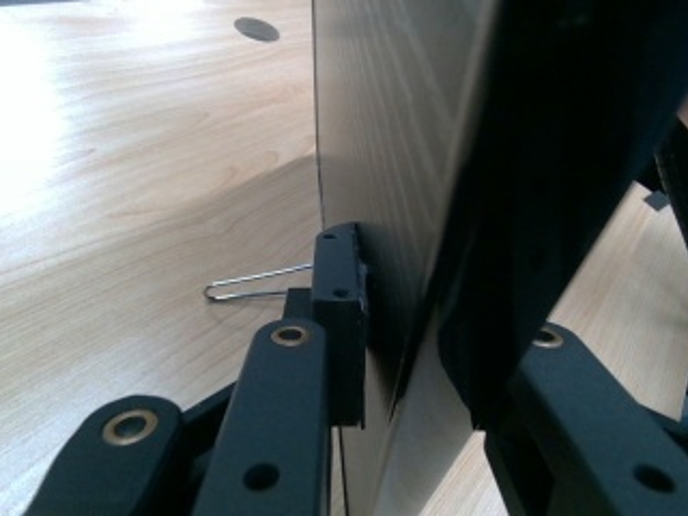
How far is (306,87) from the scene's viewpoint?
0.453 metres

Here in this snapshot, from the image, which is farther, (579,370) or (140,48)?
(140,48)

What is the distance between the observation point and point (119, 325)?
0.789 ft

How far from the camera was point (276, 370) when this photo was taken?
6.8 cm

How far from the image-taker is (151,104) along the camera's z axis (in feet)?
1.189

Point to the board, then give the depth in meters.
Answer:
(390, 130), 0.080 meters

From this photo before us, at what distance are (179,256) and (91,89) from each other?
17.4 cm

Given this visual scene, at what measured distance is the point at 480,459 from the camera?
260 millimetres

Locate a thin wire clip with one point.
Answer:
(241, 287)

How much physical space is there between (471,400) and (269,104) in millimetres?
388

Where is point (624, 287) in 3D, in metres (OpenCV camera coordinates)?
(0.249, 0.026, 0.413)

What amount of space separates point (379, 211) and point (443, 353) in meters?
0.033

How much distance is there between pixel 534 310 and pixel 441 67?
31mm

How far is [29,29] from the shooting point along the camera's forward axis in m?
0.374

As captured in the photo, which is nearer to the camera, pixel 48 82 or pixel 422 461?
pixel 422 461

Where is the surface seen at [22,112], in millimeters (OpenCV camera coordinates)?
(-219, -99, 313)

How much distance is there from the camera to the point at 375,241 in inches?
3.71

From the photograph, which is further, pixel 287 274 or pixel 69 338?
pixel 287 274

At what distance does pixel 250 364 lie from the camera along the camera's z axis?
6.9 centimetres
